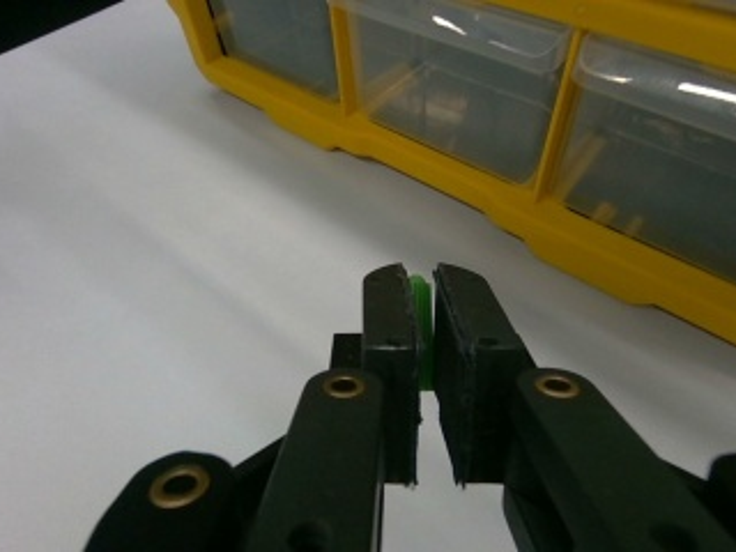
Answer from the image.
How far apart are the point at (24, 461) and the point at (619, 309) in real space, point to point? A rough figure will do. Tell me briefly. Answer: ~257 millimeters
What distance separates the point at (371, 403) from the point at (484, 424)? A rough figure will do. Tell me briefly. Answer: Close to 21 millimeters.
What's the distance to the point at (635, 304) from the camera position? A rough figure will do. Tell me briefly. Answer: 223 millimeters.
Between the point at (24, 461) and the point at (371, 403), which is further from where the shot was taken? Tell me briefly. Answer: That's the point at (24, 461).
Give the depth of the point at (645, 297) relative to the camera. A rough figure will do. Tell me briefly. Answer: 211 millimeters from the camera.
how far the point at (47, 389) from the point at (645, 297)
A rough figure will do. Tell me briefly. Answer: Estimated: 262 millimeters.
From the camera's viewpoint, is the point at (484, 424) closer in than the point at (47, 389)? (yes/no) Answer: yes
